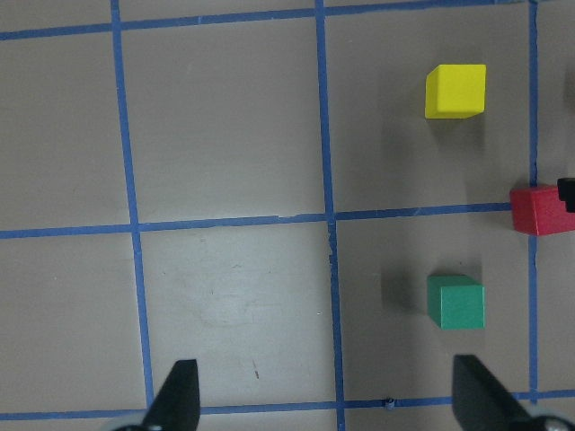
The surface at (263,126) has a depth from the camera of 0.49 m.
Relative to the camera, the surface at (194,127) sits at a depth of 0.49 m.
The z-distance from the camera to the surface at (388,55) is 0.48 m.
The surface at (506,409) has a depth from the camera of 0.11 m.
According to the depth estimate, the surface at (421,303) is 0.51 m from the camera.
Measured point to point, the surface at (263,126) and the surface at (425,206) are 0.21 m apart.
